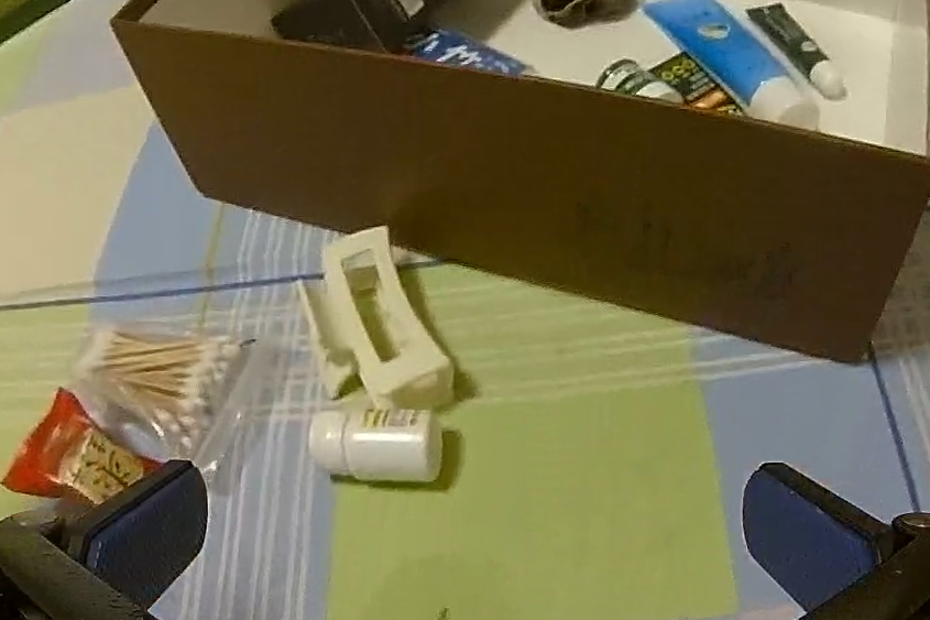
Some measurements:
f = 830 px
Which vertical edge of the picture, right or left, is nearest to the red snack packet at [77, 458]?
Answer: left
Because of the red snack packet at [77, 458], which side of the frame is the safe lane, right or left?
Answer: right
